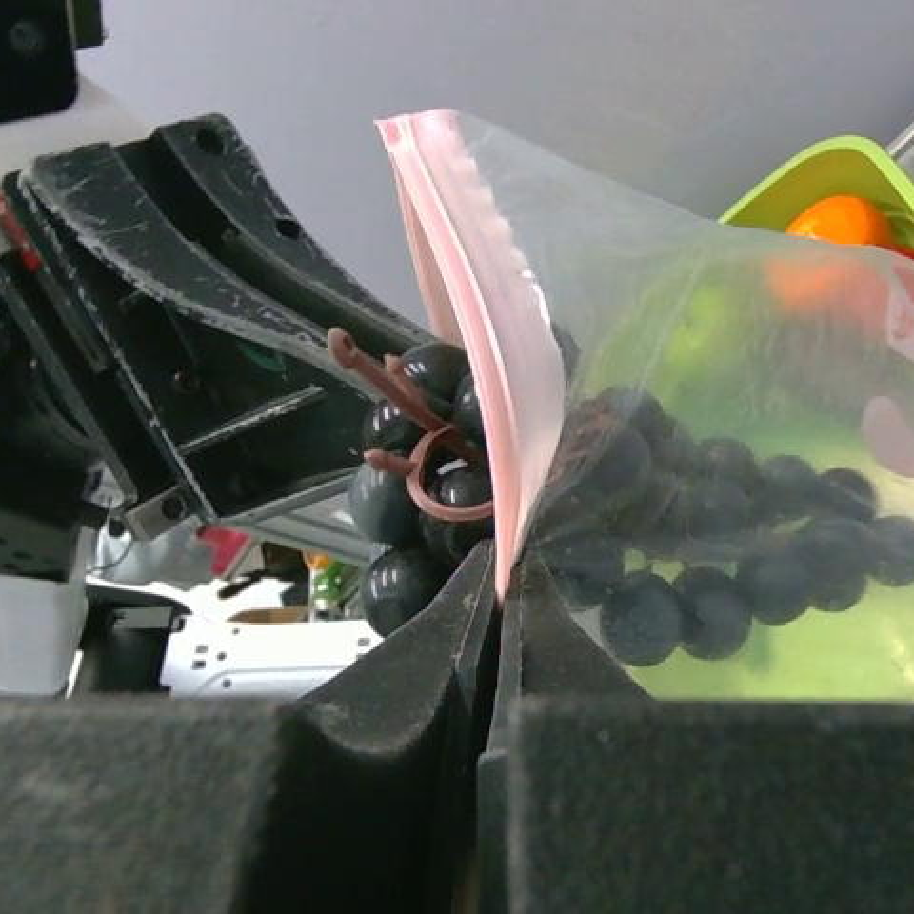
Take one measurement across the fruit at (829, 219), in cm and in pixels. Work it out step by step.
True span ≈ 5.8 cm
Endpoints: (794, 219), (886, 219)
Apparent span = 886 - 794 = 92 px
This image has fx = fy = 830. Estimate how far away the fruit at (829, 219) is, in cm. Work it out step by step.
Distance from the camera = focal length · true span / apparent span = 830 · 5.8 / 92 = 52.3 cm
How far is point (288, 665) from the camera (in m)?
0.511
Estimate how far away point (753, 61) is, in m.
0.575
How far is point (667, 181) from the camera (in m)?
0.636
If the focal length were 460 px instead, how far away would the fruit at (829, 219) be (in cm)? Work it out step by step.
Distance from the camera = focal length · true span / apparent span = 460 · 5.8 / 92 = 29.0 cm
